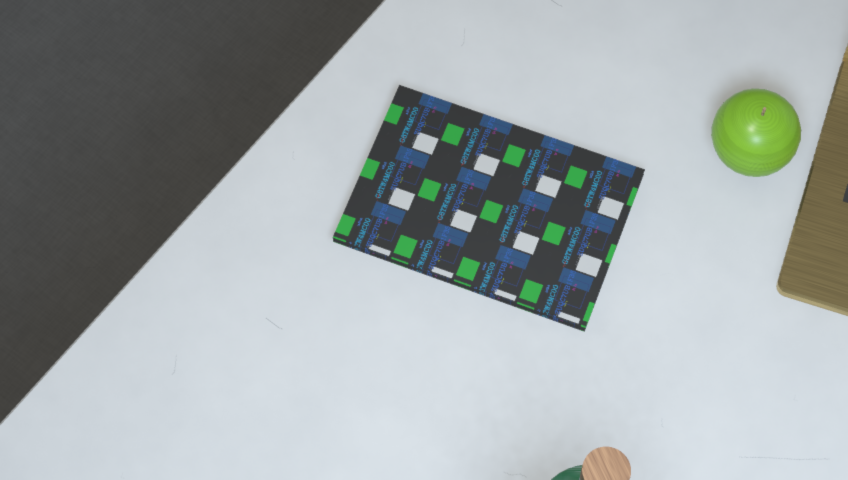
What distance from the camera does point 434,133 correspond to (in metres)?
1.642

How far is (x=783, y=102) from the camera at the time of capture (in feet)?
5.248

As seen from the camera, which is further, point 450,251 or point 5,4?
point 5,4

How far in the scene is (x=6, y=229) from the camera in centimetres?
230.0

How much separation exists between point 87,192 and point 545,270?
87.3 cm

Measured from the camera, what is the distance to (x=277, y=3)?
7.928 ft

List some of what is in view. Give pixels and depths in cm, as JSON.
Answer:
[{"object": "book", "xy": [490, 207], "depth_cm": 161.7}]

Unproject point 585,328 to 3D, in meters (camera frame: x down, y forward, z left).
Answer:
(0.069, 1.580, -0.127)

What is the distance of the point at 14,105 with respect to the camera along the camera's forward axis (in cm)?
236.2

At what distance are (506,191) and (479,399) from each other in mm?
174

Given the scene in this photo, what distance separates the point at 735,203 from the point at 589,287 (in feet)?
0.473

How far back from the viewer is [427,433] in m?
1.553

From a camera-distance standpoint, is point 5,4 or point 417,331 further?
point 5,4

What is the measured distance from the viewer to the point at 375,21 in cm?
169.4

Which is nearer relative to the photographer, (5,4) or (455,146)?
(455,146)

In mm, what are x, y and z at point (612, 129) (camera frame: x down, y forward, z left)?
(-91, 1656, -155)

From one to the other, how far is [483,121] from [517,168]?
50 mm

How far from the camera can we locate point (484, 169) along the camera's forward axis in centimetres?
163.0
